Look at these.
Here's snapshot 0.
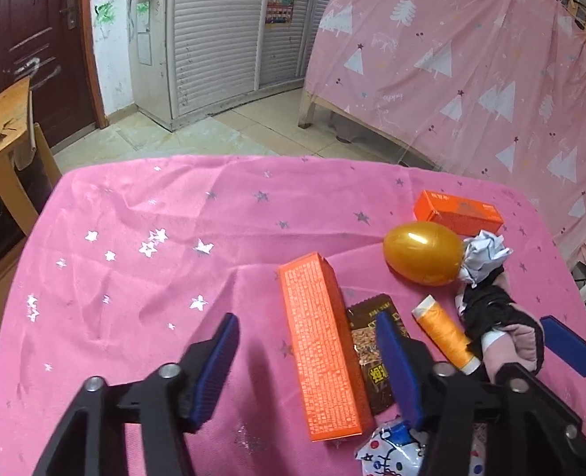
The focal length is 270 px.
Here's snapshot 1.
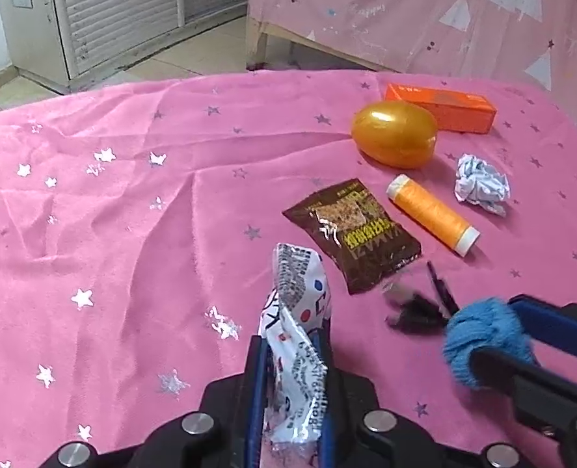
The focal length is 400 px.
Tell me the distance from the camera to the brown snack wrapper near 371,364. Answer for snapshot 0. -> around 12.3 cm
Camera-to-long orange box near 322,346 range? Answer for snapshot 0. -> around 11.5 cm
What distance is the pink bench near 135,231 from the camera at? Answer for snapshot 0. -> around 17.0 cm
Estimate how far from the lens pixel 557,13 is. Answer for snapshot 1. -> around 102.7 cm
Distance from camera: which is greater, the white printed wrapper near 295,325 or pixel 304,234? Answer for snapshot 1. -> pixel 304,234
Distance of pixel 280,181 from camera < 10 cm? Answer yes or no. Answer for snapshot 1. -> no
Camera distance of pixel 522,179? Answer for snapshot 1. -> around 26.3 cm
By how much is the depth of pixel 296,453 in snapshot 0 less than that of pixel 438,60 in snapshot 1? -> 125.2 cm
